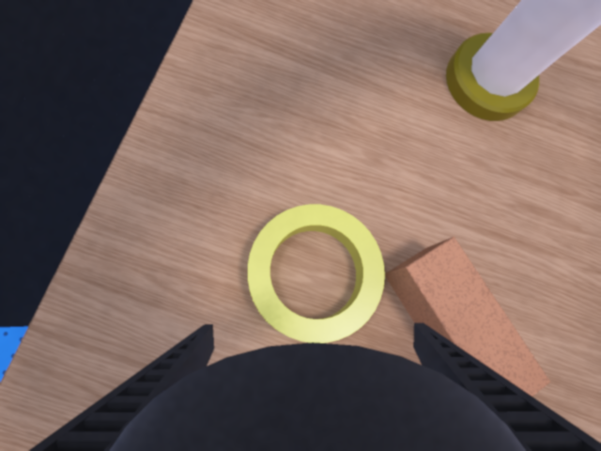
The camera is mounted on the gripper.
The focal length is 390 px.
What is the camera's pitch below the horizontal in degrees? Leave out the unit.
75
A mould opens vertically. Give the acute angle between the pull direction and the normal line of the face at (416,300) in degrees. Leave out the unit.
90
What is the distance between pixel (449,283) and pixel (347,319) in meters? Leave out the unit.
0.082
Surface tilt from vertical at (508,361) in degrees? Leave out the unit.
90
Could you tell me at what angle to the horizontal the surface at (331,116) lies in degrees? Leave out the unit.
0
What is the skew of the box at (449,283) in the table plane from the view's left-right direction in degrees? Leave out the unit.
59
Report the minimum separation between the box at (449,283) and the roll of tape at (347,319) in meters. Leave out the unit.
0.007
